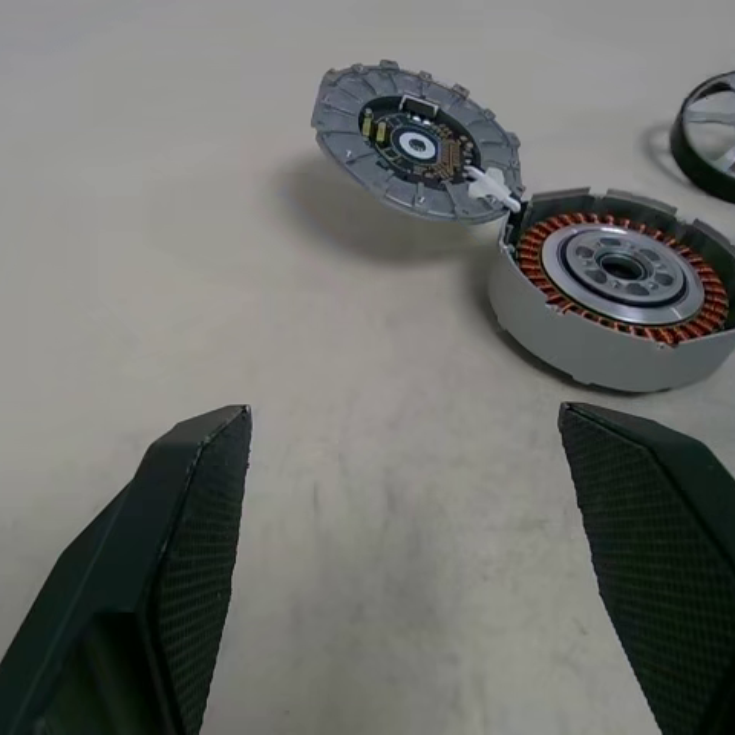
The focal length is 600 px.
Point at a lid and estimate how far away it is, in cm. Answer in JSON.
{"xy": [432, 152], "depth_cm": 23.8}
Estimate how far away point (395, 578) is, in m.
0.159
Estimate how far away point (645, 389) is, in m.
0.202
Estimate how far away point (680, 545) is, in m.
0.068
